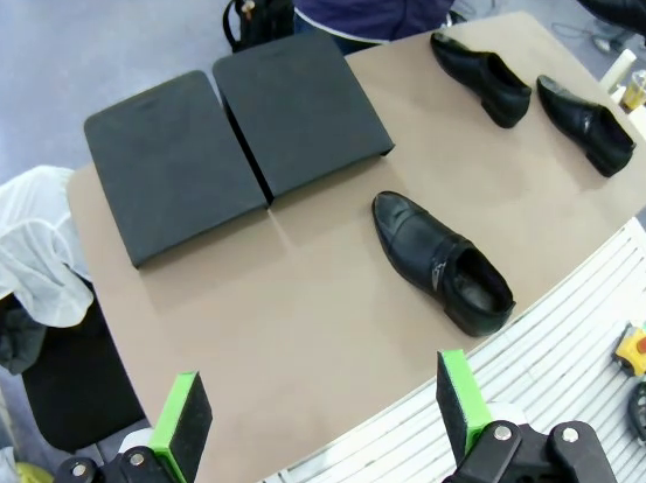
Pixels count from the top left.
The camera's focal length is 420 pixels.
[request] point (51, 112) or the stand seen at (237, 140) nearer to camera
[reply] stand seen at (237, 140)
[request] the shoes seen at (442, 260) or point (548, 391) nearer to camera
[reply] shoes seen at (442, 260)
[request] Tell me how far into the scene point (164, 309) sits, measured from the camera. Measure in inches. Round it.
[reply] 23
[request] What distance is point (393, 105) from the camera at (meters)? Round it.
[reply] 0.77
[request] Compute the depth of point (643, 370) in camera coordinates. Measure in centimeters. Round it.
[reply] 67
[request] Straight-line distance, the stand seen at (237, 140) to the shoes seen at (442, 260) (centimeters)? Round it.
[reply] 35
